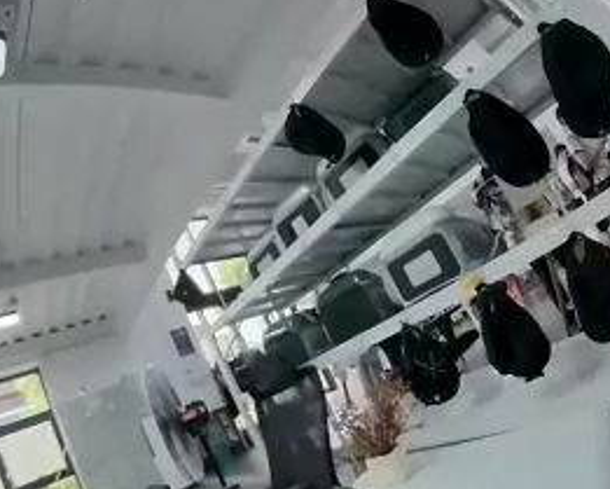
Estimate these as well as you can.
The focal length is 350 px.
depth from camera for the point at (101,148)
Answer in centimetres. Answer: 219 cm
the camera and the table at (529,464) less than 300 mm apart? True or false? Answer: False
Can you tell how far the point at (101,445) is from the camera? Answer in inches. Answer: 127 in
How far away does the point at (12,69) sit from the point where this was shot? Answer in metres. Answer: 1.35 m
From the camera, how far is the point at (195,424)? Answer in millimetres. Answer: 1832 mm
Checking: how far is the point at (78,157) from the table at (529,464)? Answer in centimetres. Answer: 270 cm
